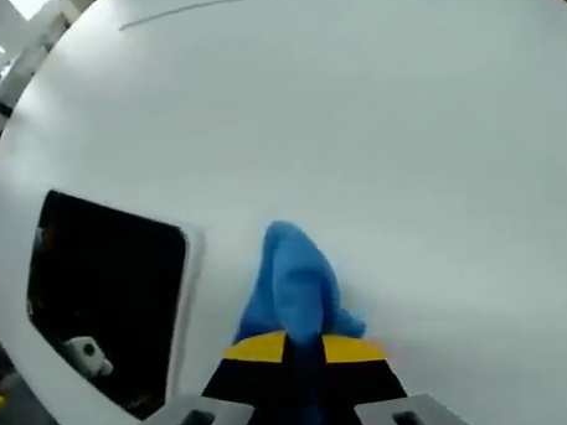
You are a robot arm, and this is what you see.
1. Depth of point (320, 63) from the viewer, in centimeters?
About 19.3 centimeters.
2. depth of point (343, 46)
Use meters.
About 0.196 meters.
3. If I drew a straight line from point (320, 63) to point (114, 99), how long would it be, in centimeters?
About 22.7 centimeters.
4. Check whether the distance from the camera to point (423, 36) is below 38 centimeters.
Yes.
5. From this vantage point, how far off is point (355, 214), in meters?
About 0.155 meters.
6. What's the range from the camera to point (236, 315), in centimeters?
About 15.0 centimeters.
